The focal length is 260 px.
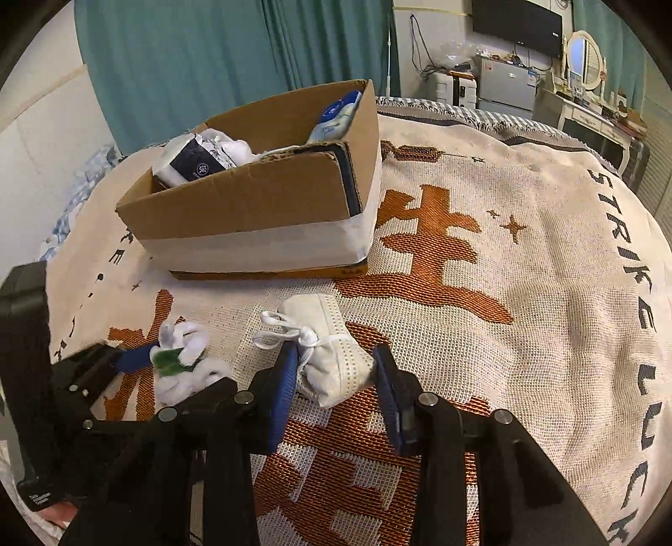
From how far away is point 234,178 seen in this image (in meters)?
0.13

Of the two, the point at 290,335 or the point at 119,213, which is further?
the point at 119,213

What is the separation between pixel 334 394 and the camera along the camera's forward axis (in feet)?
0.34

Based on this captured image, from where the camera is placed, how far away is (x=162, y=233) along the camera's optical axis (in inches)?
6.85

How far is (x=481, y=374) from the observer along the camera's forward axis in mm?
126

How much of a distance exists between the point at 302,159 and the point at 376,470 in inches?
6.45

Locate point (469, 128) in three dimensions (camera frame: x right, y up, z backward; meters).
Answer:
(0.215, 0.245, -0.321)

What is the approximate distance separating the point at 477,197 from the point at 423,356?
0.629 feet

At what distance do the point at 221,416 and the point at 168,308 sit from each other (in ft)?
0.67

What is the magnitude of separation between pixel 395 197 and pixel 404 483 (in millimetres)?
242

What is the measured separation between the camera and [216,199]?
141mm

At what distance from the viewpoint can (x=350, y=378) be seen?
10.4 centimetres

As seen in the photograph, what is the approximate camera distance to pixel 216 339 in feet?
0.59

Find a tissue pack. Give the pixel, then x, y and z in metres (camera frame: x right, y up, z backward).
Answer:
(193, 161), at (-0.114, 0.096, -0.169)

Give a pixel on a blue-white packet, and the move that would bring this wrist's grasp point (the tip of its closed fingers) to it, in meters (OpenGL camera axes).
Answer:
[337,116], offset (0.001, 0.183, -0.066)

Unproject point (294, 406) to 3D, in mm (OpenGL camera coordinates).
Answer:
(-24, -74, -139)

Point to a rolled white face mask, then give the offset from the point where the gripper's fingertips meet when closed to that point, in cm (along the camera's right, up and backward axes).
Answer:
(325, 348), offset (-0.5, 0.8, 2.0)

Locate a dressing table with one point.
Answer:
(588,97)

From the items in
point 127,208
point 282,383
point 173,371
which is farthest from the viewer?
point 127,208

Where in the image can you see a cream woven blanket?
[525,294]

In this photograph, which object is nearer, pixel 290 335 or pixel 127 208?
pixel 290 335

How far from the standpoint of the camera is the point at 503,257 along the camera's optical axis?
0.19 metres
